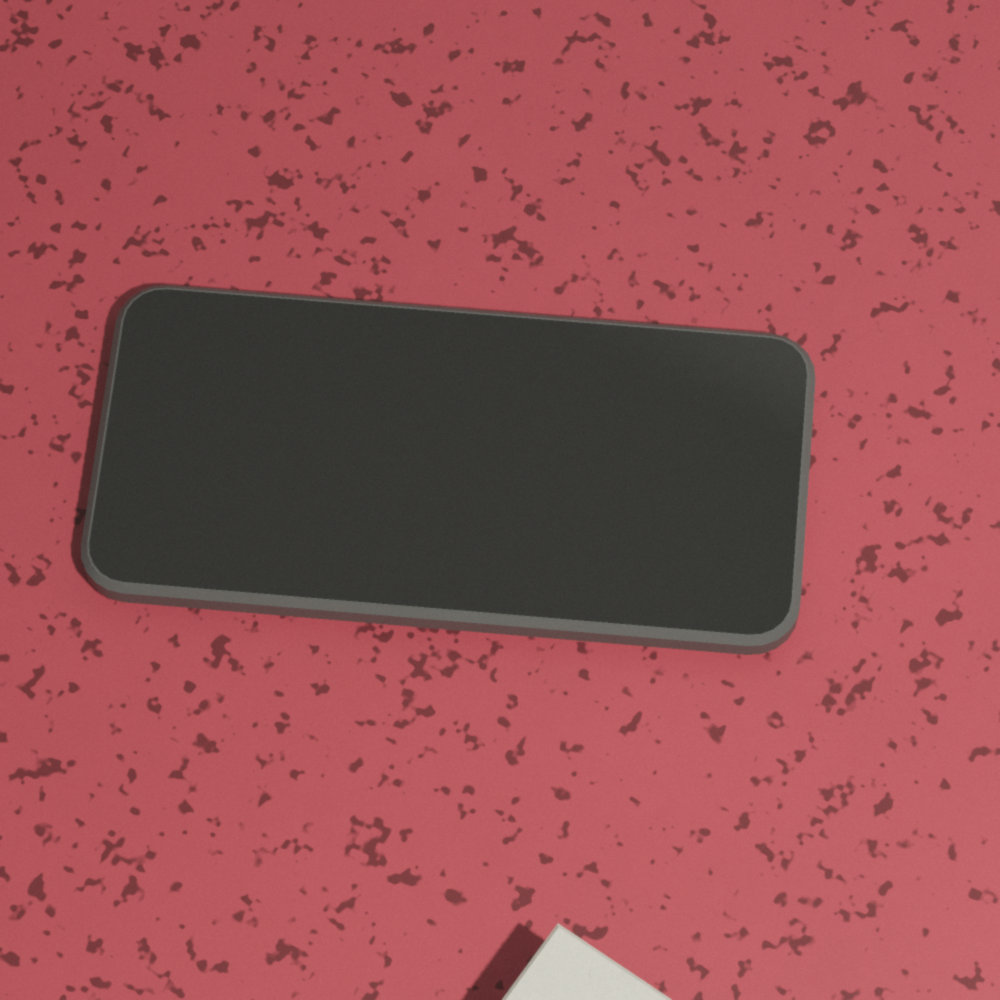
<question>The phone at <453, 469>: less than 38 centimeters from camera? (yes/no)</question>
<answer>no</answer>
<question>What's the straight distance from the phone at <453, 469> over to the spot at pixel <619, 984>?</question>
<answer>12.7 centimeters</answer>
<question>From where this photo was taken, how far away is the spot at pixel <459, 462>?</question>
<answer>80.8 centimeters.</answer>
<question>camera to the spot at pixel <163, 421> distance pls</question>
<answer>81.2 centimeters.</answer>
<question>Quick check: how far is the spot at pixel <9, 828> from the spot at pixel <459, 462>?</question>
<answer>Just about 12.4 centimeters.</answer>
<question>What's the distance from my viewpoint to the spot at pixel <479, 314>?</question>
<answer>The camera is 82.2 centimeters from the spot at pixel <479, 314>.</answer>
